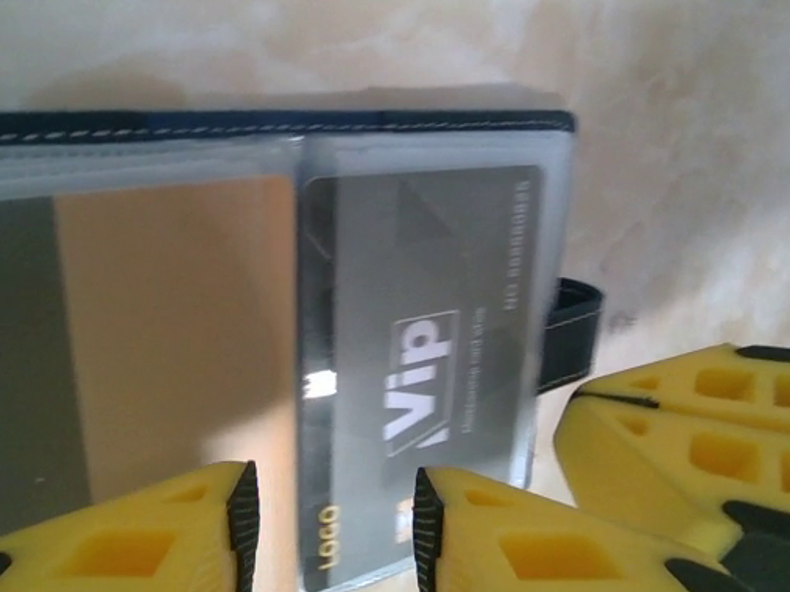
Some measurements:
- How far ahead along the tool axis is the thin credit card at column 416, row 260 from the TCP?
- 37 millimeters
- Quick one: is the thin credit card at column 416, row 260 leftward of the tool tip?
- No
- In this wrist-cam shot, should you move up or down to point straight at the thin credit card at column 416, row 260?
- Up
